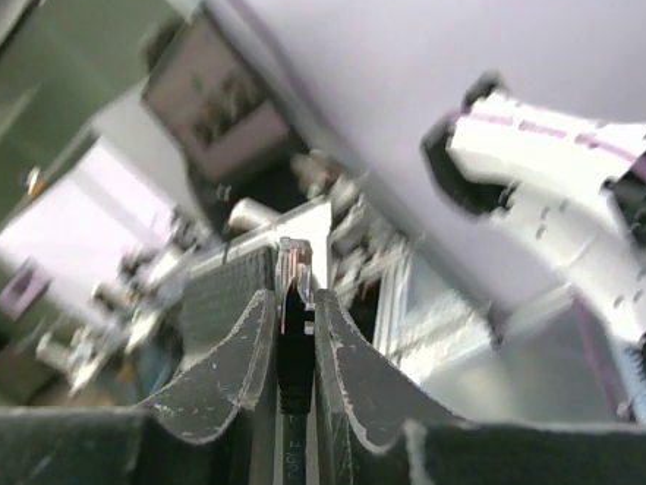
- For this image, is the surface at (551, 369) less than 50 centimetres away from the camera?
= No
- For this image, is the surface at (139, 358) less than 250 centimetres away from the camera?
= No
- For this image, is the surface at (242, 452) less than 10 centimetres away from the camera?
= Yes
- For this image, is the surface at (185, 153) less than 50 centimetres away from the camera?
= No
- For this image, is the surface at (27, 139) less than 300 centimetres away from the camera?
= No
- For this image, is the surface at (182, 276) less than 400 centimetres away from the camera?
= Yes
